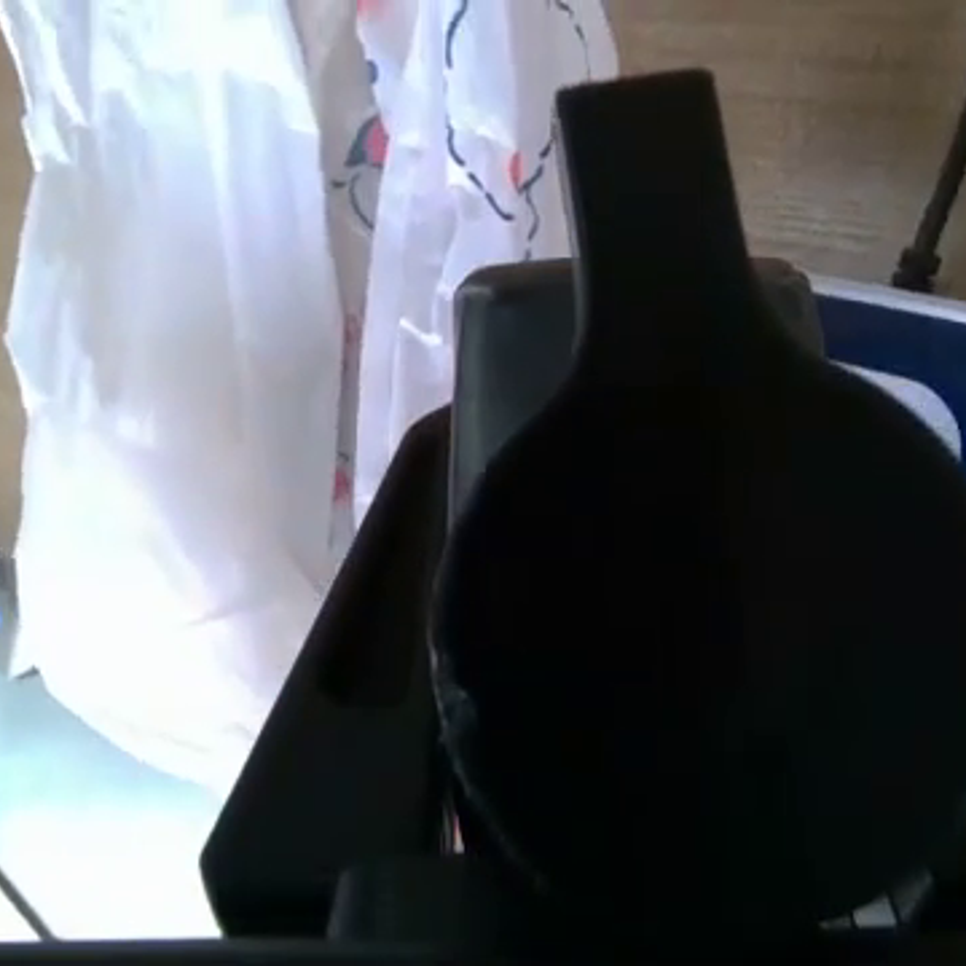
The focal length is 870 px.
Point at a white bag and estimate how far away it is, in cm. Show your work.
Location: (191, 245)
Endpoints: (26, 397), (340, 385)
Span in the image = √((340 − 26)² + (397 − 385)²) = 314 px
Real span ≈ 12.0 cm
Depth = focal length × real span / span in the image = 870 × 12.0 / 314 = 33.2 cm
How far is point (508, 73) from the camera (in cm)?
19.5
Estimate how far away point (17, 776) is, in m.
2.328
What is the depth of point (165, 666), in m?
0.285
